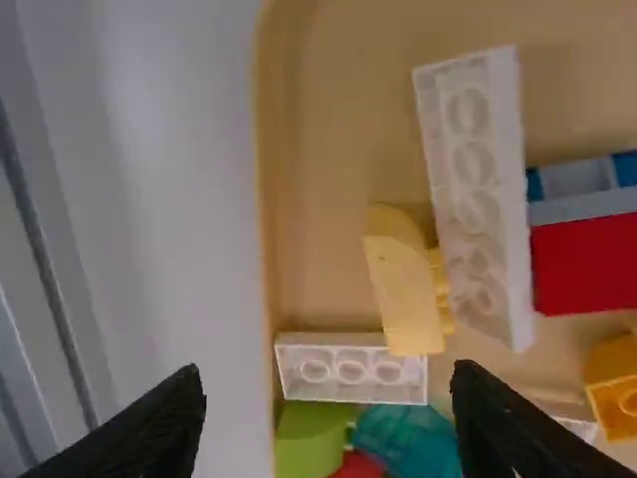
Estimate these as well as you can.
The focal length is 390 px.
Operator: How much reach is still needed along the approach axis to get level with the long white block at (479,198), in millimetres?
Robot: About 51 mm.
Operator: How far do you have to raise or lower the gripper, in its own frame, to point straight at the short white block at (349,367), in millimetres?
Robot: 52 mm down.
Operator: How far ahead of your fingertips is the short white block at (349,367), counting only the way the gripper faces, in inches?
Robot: About 2.3 in.
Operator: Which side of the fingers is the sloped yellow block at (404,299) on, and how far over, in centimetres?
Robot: 2.6 cm to the right.
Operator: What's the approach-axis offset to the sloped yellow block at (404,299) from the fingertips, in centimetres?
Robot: About 4.1 cm.
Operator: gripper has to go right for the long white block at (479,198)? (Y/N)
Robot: Y.
